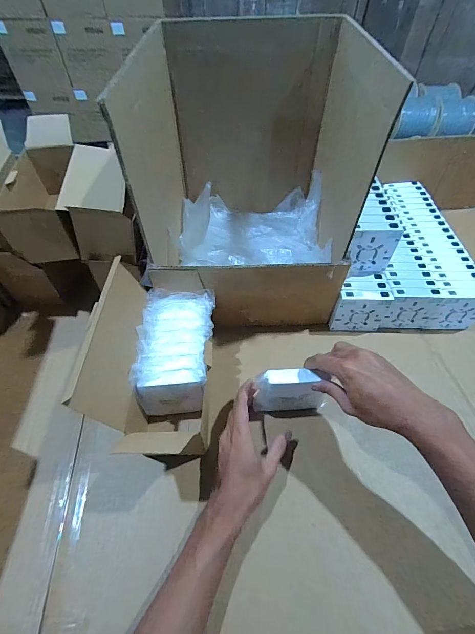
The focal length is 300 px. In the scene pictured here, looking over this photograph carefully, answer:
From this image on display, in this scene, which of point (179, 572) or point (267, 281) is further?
point (267, 281)

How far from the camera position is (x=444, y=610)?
32.7 centimetres

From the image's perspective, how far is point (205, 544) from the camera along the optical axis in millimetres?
318

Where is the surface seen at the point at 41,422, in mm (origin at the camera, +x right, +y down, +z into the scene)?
(-289, 156, 448)

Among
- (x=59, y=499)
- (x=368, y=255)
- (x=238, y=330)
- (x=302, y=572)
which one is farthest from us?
(x=238, y=330)

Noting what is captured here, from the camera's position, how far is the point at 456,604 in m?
0.33

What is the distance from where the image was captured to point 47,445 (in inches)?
16.94

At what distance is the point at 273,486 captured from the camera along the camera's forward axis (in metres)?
0.40

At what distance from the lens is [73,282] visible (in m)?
0.64

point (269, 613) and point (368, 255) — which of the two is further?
point (368, 255)

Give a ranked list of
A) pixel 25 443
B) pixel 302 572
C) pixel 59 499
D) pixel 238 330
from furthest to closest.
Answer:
pixel 238 330
pixel 25 443
pixel 59 499
pixel 302 572

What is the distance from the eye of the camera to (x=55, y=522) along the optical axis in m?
0.38

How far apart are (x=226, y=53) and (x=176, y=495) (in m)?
0.67

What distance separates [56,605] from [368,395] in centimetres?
40.6

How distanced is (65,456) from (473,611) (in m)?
0.52

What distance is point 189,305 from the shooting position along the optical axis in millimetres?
463

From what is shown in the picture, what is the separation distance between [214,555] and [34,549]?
22.2 cm

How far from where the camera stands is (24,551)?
0.36 metres

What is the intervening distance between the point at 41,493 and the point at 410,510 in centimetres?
47.9

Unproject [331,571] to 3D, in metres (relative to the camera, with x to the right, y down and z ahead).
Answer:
(0.109, 0.295, 0.352)

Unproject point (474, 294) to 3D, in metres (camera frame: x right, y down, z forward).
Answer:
(0.392, -0.038, 0.502)

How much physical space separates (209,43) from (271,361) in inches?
20.47
